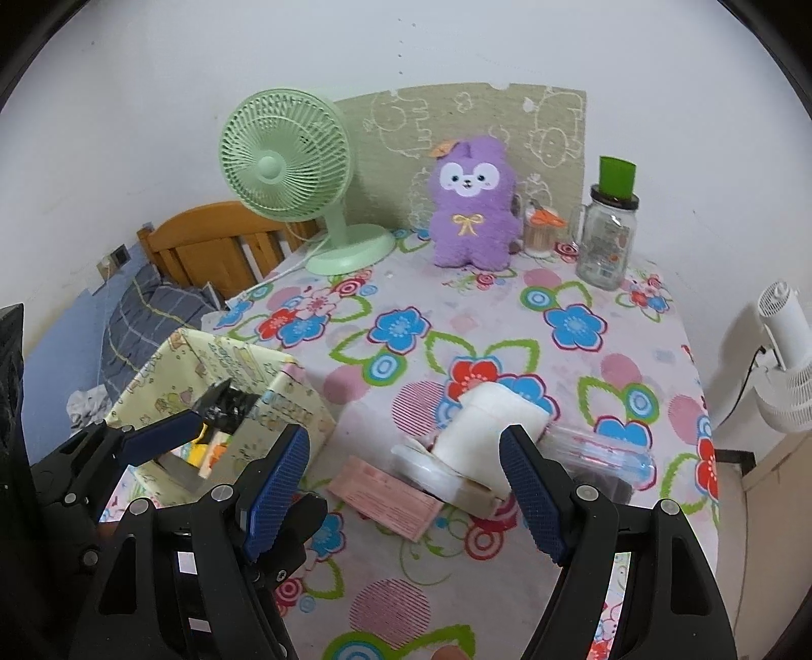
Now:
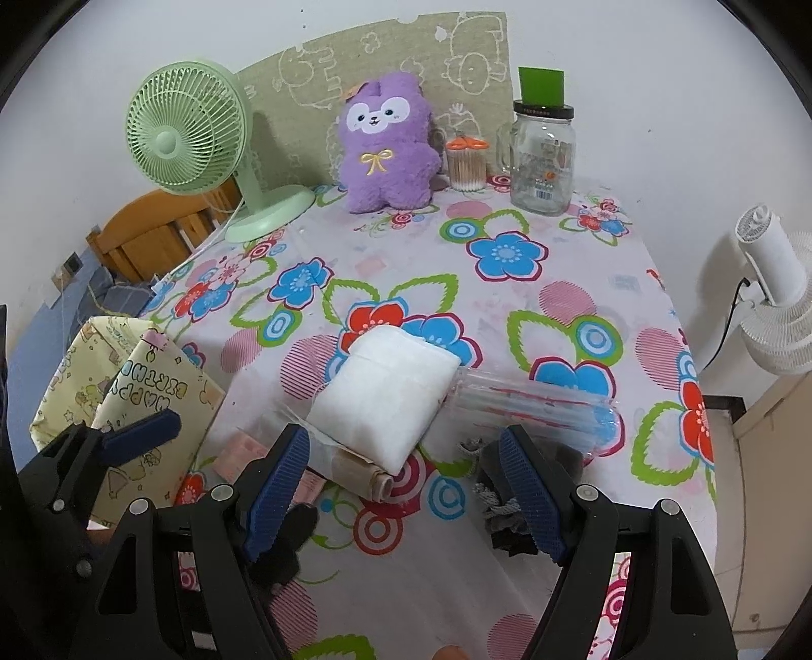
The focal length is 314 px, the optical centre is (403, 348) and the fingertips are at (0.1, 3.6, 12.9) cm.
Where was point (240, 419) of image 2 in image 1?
[356, 448]
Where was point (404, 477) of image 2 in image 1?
[506, 500]
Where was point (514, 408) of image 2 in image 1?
[586, 453]
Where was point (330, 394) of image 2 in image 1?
[453, 435]
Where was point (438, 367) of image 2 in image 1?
[533, 418]
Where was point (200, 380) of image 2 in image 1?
[321, 411]
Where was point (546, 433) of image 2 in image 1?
[607, 471]
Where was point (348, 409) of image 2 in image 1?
[470, 448]
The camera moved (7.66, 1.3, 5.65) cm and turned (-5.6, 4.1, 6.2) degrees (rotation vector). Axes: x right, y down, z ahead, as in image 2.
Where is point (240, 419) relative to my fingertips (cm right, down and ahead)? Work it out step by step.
In image 1: (356, 448)
Lens distortion: too large to triangulate
Depth by eye ≈ 22.7 cm
Right of the camera ≈ -13.4 cm
Down from the camera ≈ 5.9 cm
Offset = (right, down, depth) − fingertips = (-13.4, 5.9, 22.7) − (0.1, 3.6, 12.9) = (-13.5, 2.3, 9.8) cm
Would the fingertips close on that exact spot? no
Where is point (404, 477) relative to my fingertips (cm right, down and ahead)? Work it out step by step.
In image 1: (506, 500)
Lens distortion: too large to triangulate
Depth by eye ≈ 18.2 cm
Right of the camera ≈ 0.0 cm
Down from the camera ≈ 8.0 cm
Offset = (right, down, depth) − fingertips = (0.0, 8.0, 18.2) − (0.1, 3.6, 12.9) = (-0.1, 4.4, 5.3) cm
Would the fingertips close on that exact spot? no
